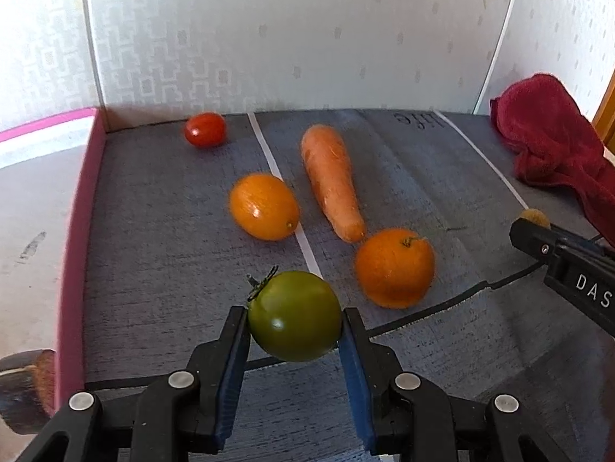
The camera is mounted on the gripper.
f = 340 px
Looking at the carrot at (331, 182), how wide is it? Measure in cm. 2.5 cm
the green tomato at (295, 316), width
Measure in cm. 3.2 cm
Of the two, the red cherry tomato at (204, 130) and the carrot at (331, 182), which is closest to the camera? The carrot
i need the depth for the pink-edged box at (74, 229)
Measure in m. 0.145 m
